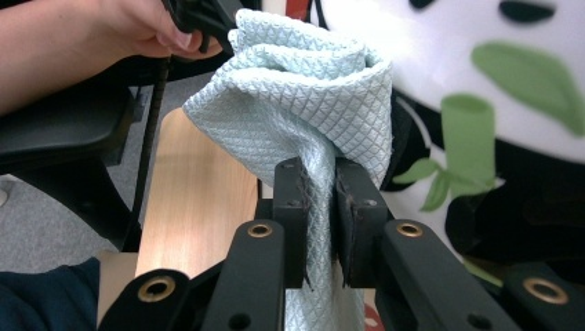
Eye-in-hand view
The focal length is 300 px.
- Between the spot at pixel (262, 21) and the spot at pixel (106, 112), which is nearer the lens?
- The spot at pixel (262, 21).
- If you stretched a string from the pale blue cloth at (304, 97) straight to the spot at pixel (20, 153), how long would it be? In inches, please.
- 11.7 in.
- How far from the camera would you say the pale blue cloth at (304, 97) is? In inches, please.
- 3.1 in.
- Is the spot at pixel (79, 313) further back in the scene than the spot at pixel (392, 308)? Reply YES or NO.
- YES.
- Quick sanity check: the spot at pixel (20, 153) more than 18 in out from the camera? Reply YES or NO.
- NO.
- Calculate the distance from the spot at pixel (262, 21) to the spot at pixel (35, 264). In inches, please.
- 54.2 in.
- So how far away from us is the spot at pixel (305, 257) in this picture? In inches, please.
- 3.1 in.
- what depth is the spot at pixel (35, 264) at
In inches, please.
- 41.5 in.
